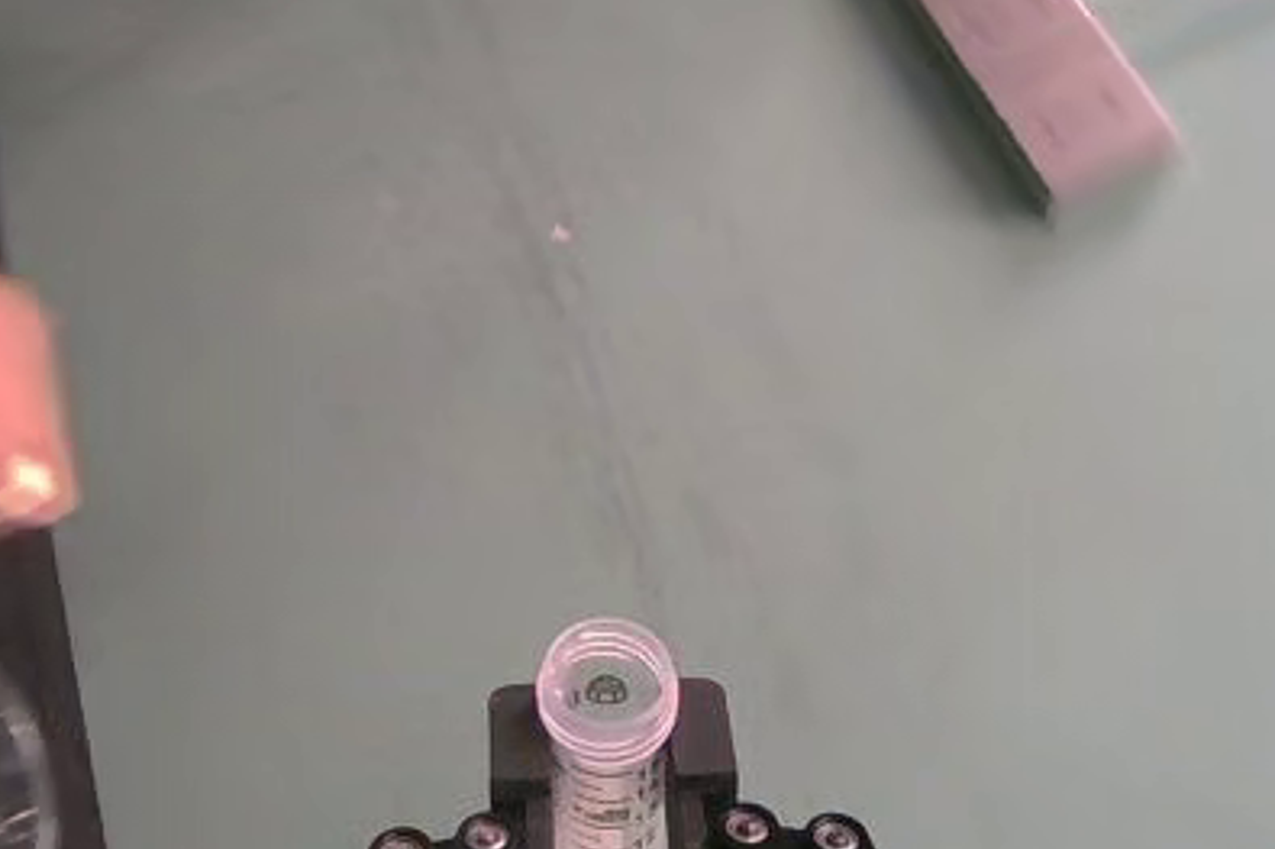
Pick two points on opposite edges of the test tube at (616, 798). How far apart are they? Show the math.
True size ~ 1.3 cm
Opposite edges: (553, 798), (663, 798)
Size in the image = 663 - 553 = 110 px
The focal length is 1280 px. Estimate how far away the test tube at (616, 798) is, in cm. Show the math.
Distance from the camera = focal length * true size / size in the image = 1280 * 1.3 / 110 = 15.1 cm
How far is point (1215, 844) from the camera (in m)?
0.650
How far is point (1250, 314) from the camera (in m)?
0.746
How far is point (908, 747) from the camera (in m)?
0.706
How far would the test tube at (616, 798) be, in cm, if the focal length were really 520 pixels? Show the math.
Distance from the camera = focal length * true size / size in the image = 520 * 1.3 / 110 = 6.1 cm
